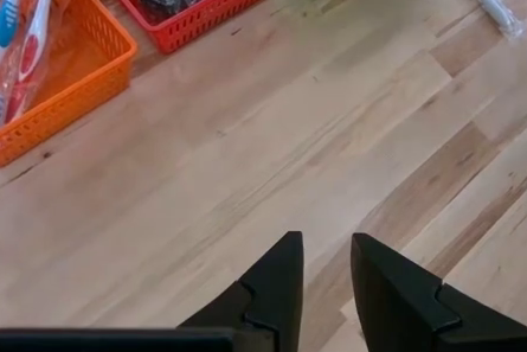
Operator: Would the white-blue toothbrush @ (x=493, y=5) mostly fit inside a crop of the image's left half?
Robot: No
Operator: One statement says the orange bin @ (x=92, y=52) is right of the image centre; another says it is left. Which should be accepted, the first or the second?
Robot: The second
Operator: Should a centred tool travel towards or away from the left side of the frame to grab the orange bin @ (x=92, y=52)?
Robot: Towards
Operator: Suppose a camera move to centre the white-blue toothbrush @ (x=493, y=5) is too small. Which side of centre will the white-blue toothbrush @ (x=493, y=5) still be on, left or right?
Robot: Right
